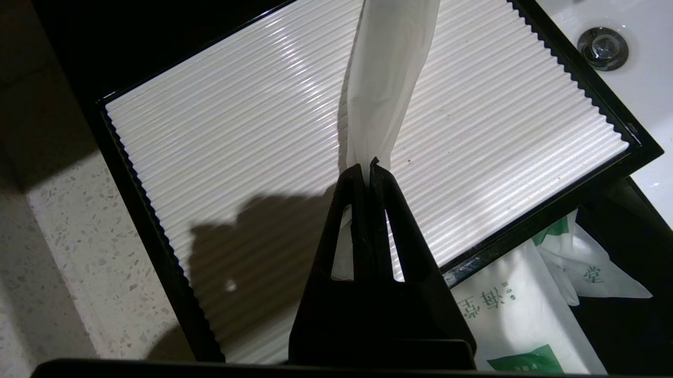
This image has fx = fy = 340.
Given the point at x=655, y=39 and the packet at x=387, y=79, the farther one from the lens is the point at x=655, y=39.
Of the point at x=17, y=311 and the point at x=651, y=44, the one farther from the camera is the point at x=651, y=44.
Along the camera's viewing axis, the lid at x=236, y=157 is 17 cm out.
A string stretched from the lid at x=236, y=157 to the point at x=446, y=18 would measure 13 cm.
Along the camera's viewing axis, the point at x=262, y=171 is 16 cm out.
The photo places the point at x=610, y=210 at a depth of 18 cm.
